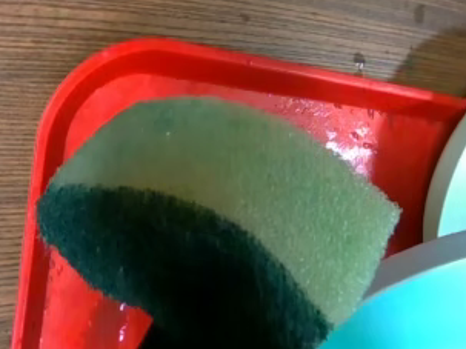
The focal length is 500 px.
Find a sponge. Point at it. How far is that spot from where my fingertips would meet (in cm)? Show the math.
Where the fingertips would meet: pixel (211, 318), depth: about 9.5 cm
Sponge: pixel (209, 217), depth: about 6.3 cm
Forward = object depth - fingertip depth = 6.3 - 9.5 = -3.2 cm
Right of the fingertips: about 0.0 cm
Down from the fingertips: about -2.4 cm
Straight-line distance = sqrt(forward^2 + right^2 + down^2) = sqrt((-3.2)^2 + 0.0^2 + (-2.4)^2) = 4.0 cm
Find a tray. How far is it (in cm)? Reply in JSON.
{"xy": [385, 123], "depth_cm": 28.3}
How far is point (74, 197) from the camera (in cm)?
7.2
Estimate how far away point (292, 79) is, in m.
0.238
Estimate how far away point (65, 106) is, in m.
0.195
